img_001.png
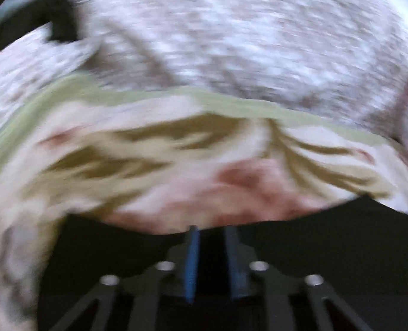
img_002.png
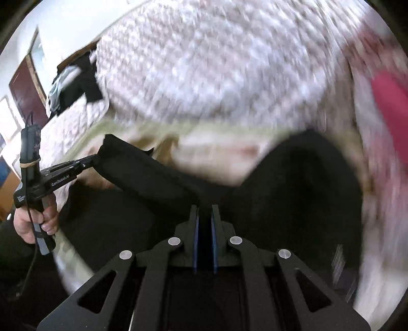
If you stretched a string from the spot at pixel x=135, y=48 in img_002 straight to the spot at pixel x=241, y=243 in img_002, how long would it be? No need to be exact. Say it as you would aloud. Sixty-two centimetres.
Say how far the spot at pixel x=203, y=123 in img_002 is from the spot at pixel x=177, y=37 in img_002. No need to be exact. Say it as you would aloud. Twenty-nine centimetres.
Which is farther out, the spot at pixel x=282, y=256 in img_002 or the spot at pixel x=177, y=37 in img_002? The spot at pixel x=177, y=37 in img_002.
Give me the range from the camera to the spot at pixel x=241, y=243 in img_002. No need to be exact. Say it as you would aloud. Seven centimetres.
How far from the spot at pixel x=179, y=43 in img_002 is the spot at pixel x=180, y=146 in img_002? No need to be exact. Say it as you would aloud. Thirty-three centimetres.
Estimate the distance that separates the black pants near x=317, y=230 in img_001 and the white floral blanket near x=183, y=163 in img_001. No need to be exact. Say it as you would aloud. Fifteen centimetres.
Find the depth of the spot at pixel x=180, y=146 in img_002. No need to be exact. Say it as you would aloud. Thirty-seven centimetres.
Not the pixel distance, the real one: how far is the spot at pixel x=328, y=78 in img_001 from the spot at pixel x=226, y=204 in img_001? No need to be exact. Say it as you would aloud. Thirty-six centimetres.
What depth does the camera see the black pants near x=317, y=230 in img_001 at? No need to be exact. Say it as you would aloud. Thirteen centimetres.
